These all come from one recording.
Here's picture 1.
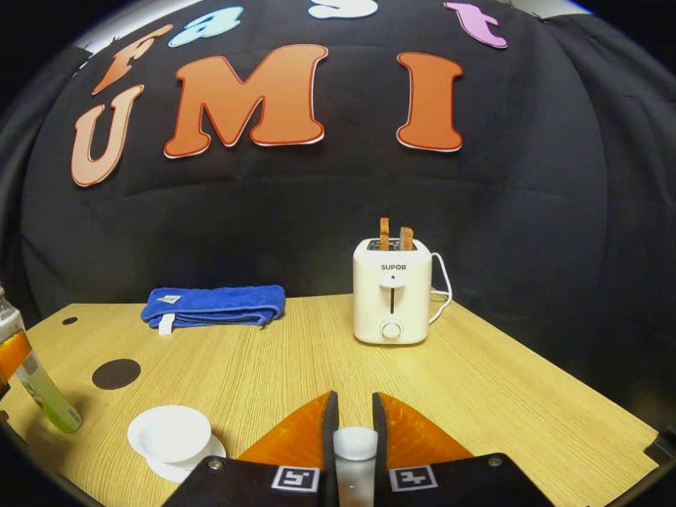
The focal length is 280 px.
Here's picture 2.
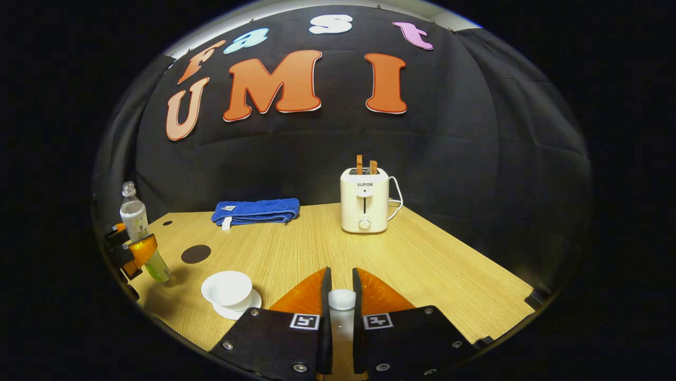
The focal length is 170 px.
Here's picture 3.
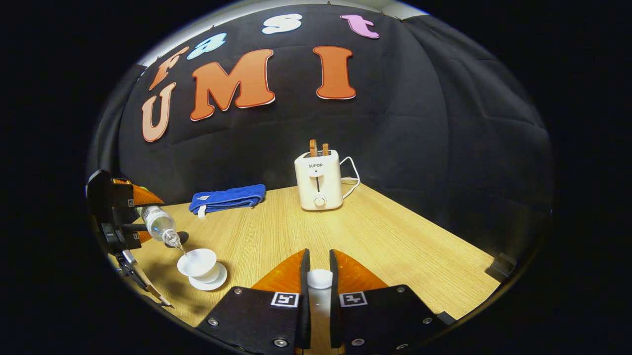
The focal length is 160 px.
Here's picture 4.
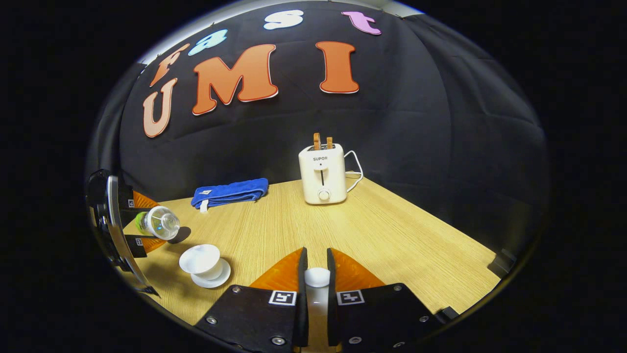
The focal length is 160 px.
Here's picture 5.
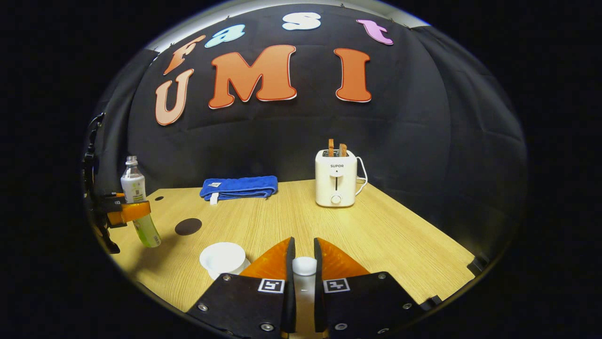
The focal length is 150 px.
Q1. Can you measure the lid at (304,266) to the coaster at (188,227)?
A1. Roughly 441 millimetres.

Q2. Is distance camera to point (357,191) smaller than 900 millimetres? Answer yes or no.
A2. Yes.

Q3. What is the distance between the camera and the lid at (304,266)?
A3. The camera is 89 millimetres from the lid at (304,266).

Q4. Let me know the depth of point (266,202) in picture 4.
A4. 534 millimetres.

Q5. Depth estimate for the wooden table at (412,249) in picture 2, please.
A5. I'd estimate 345 millimetres.

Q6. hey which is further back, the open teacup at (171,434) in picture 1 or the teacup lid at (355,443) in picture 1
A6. Farther: the open teacup

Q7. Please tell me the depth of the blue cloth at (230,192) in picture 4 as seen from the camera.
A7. Roughly 584 millimetres.

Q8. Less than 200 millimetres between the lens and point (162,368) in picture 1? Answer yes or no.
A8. No.

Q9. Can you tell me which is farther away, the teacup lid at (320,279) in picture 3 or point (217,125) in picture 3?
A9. Point (217,125) in picture 3 is further away.

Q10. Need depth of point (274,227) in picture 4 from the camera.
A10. It's about 364 millimetres away.

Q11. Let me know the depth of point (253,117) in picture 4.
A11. 552 millimetres or so.

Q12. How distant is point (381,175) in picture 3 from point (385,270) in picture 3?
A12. Roughly 607 millimetres in a straight line.

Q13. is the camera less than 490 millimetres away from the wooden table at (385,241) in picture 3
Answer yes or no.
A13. Yes.

